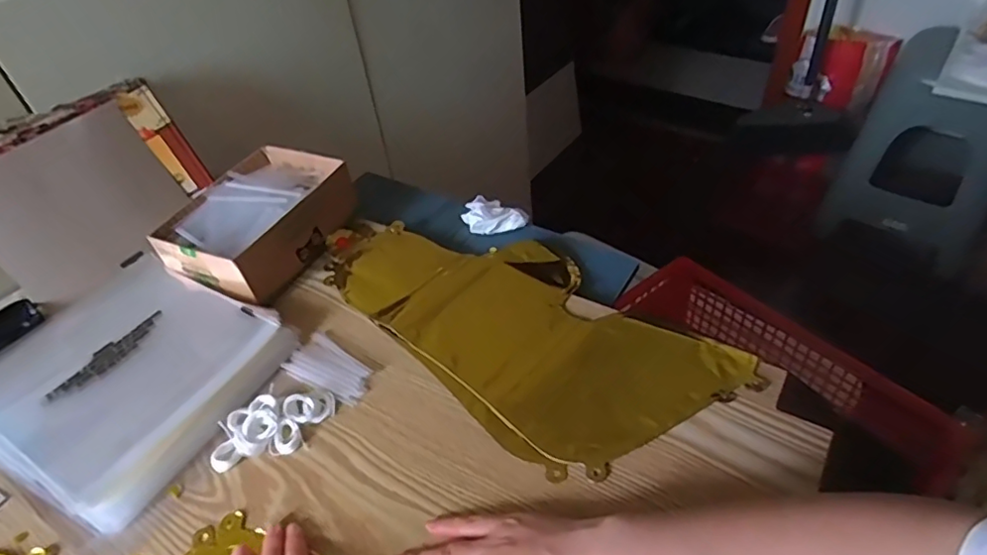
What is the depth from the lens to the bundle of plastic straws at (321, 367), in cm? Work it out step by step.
Edges: (299, 348), (361, 398)
Real size across the line of sight ≈ 7.3 cm
Apparent size = √((361 - 299)² + (398 - 348)²) = 80 px
Focal length ≈ 580 px
Distance from the camera = focal length × real size / apparent size = 580 × 7.3 / 80 = 52.9 cm
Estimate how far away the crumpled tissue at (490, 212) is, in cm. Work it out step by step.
Edges: (465, 204), (528, 222)
Real size across the line of sight ≈ 7.7 cm
Apparent size = √((528 - 465)² + (222 - 204)²) = 66 px
Distance from the camera = focal length × real size / apparent size = 580 × 7.7 / 66 = 67.7 cm
